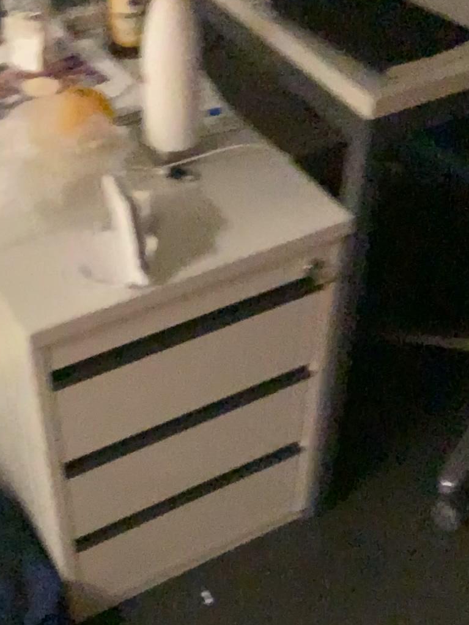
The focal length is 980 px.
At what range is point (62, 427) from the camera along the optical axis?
3.81 feet

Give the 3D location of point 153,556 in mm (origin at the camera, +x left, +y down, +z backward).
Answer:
(118, 358, -1425)

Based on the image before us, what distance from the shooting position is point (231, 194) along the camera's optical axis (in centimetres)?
121

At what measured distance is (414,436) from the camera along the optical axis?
1743mm

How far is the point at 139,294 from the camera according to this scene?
1080mm

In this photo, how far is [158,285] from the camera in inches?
43.0

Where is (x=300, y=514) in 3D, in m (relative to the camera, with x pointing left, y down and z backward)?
(-0.11, 0.32, -1.57)

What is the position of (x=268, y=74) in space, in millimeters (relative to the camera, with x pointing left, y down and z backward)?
(-71, -504, -2103)

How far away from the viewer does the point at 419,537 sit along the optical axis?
158 cm

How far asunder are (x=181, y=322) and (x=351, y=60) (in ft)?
1.20

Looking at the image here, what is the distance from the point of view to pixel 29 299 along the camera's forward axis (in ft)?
3.48

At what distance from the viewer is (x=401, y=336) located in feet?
6.10

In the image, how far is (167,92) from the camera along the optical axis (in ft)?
4.03
